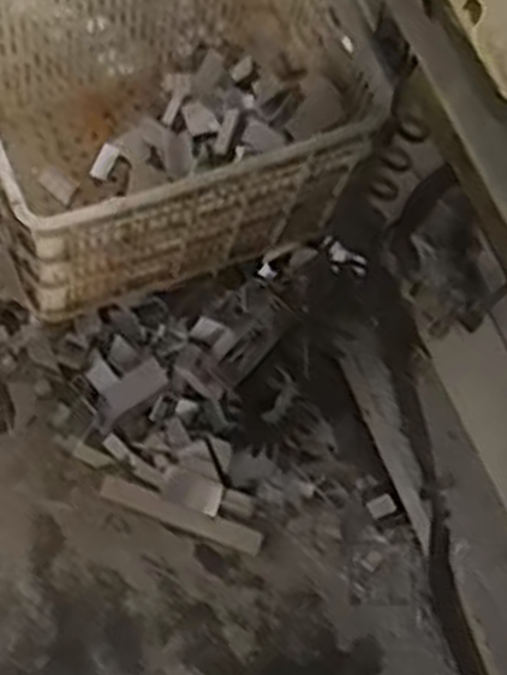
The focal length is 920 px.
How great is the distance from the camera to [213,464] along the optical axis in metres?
1.40

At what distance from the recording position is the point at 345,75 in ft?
4.26

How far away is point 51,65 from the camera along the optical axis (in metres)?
1.32

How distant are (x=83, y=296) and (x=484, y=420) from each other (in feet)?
1.87

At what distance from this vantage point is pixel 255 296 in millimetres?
1420

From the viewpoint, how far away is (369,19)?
4.107ft

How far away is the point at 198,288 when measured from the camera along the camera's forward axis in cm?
141.8

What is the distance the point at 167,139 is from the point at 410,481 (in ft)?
1.95

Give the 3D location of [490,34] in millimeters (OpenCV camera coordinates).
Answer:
(153, -191, 668)

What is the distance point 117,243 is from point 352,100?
1.182ft

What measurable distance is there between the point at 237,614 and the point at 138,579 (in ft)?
0.53

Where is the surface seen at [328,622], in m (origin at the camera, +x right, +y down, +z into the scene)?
(0.115, 0.433, 1.359)

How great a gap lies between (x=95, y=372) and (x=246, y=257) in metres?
0.30

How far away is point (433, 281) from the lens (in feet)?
3.98

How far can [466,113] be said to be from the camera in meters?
0.71

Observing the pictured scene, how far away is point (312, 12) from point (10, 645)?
970 millimetres

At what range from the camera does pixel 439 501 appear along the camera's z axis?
1.27m

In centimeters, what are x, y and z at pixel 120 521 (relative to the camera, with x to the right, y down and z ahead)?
(-20.7, 28.7, 139.8)
